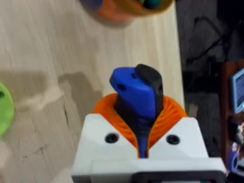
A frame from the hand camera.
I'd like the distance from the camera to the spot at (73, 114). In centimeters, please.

Close to 29.2cm.

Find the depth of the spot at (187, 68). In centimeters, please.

Roughly 203.7cm.

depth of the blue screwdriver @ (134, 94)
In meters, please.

Depth: 0.152m.

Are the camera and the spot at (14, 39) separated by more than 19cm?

Yep.

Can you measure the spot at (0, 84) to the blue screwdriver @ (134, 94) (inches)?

About 6.1in.

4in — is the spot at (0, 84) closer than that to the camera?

Nope.

